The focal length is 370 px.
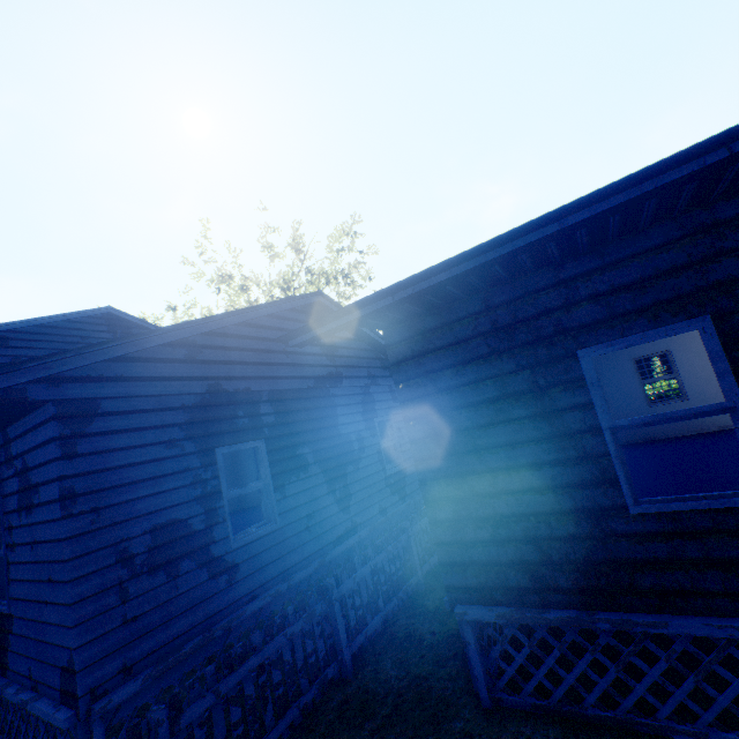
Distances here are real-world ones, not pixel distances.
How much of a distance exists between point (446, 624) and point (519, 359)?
4.65 metres

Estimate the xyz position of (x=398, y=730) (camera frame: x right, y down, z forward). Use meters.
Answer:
(0.33, 4.01, 4.11)

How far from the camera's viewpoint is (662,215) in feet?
10.6

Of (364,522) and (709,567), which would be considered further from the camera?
(364,522)

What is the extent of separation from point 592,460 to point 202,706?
4537 mm

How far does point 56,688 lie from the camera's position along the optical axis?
4.27m

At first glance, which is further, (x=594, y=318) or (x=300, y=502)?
(x=300, y=502)

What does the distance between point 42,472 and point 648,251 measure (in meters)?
7.14

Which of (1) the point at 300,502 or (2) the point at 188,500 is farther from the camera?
(1) the point at 300,502

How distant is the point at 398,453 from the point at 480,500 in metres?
6.89

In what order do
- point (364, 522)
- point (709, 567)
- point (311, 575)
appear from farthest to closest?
point (364, 522), point (311, 575), point (709, 567)

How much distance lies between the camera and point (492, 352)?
13.6 ft

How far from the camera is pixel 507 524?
4035 mm

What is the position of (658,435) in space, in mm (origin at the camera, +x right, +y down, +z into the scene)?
(8801, 2020, 11242)

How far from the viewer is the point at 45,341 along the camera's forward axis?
1292 centimetres

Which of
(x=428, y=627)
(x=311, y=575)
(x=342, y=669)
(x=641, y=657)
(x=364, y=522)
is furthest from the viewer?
(x=364, y=522)

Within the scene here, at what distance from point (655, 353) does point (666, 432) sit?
2.40 meters

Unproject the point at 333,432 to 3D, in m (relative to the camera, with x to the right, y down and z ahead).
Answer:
(-0.86, 1.48, 8.69)

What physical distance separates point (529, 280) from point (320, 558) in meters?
6.29

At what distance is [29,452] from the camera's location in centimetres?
482

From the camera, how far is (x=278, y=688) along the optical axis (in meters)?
4.38

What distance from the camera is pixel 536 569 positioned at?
12.7 ft

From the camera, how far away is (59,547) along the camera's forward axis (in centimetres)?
427
